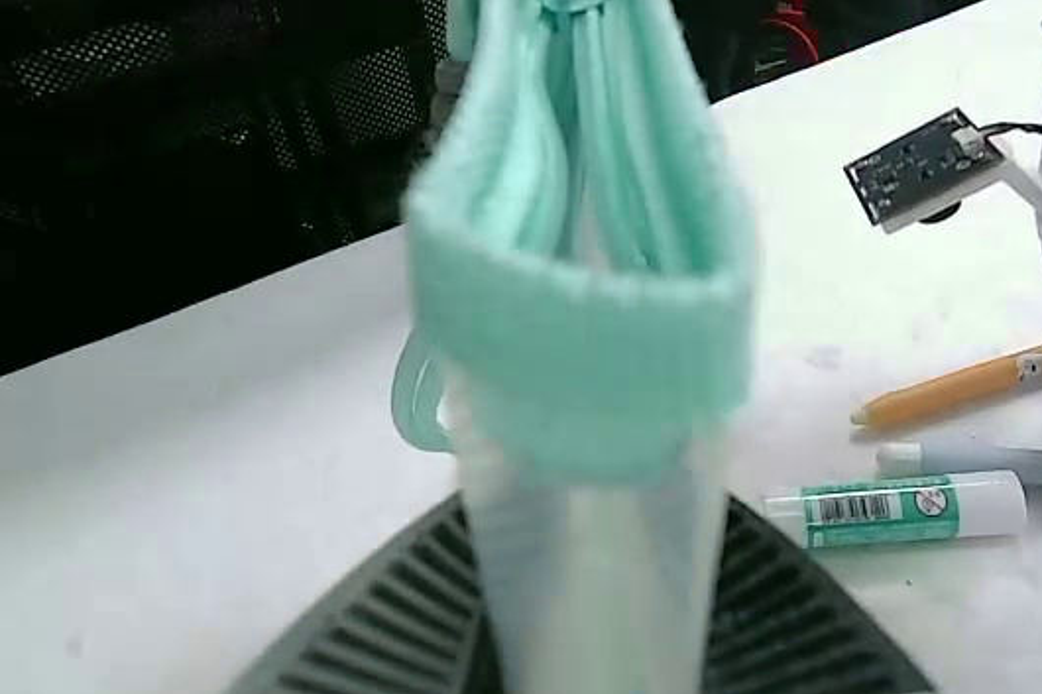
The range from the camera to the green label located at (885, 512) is 28 cm.
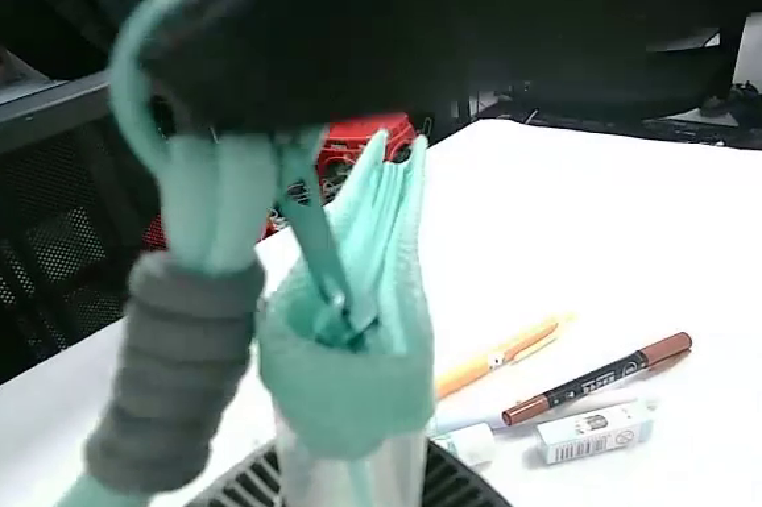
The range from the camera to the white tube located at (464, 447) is 31 cm.
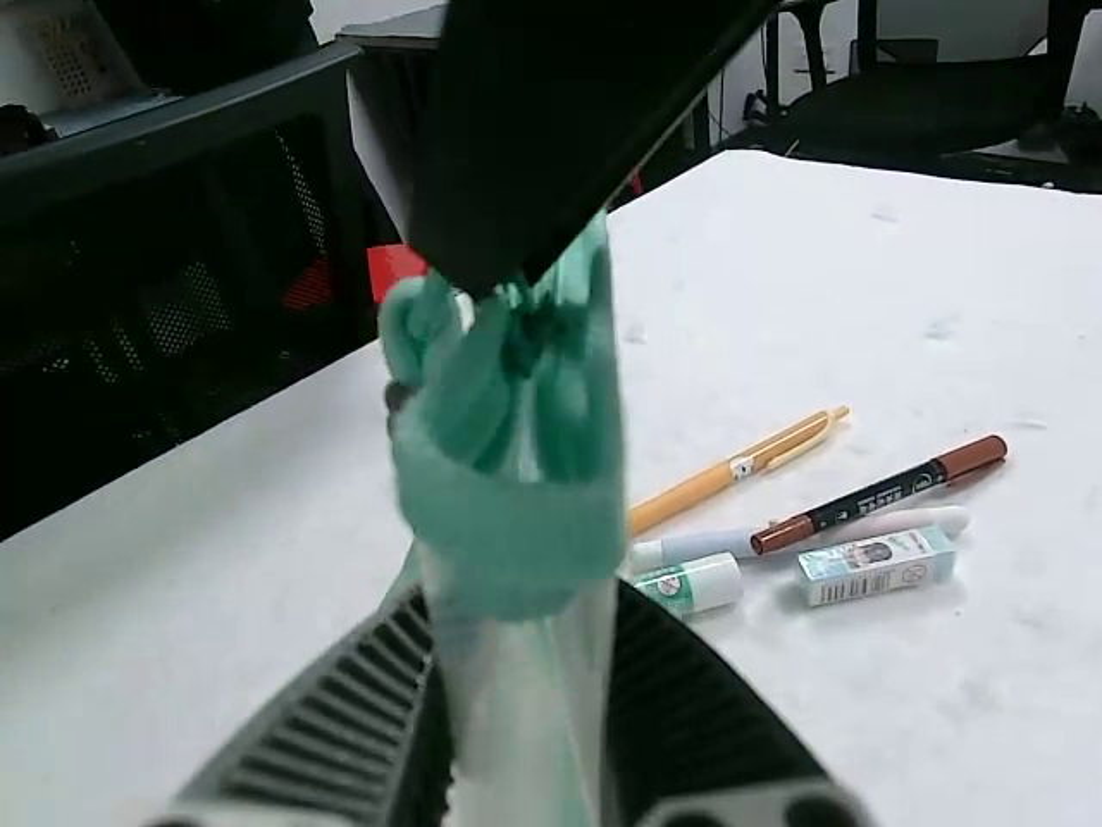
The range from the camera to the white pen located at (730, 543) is 32 cm.
